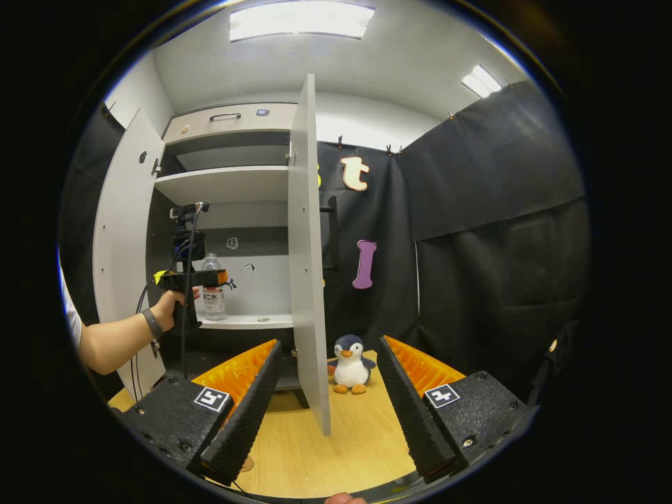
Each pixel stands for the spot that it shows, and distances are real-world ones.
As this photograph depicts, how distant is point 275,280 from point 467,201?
102.9cm

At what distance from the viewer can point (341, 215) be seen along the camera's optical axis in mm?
1183

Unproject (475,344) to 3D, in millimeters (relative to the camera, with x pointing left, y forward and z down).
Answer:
(-764, 820, 528)

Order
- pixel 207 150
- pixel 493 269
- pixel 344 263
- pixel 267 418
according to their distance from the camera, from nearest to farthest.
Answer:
pixel 267 418
pixel 207 150
pixel 493 269
pixel 344 263

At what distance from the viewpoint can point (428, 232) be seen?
1.158 m

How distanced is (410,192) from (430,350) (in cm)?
113.7

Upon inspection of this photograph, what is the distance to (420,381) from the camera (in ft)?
0.270

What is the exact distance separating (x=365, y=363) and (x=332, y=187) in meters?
1.024

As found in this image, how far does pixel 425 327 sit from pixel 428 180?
1022 millimetres

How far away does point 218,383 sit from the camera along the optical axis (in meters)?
0.073

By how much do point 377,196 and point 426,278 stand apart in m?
0.630

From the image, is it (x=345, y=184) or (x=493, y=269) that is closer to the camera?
(x=493, y=269)

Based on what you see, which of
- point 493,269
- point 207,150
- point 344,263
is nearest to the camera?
point 207,150

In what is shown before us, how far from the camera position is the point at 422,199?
3.876 ft

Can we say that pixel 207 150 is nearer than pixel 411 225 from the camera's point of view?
Yes

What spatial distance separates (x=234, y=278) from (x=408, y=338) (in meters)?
1.118

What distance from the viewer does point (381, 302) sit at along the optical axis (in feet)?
3.955

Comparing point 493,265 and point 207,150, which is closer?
point 207,150

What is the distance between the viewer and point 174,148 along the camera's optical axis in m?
0.468

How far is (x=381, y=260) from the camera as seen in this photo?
4.014 feet

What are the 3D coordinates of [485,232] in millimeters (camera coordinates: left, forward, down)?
(-736, 826, -130)

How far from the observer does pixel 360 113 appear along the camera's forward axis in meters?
1.352

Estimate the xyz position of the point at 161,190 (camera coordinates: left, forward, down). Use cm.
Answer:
(58.0, 48.4, -26.0)
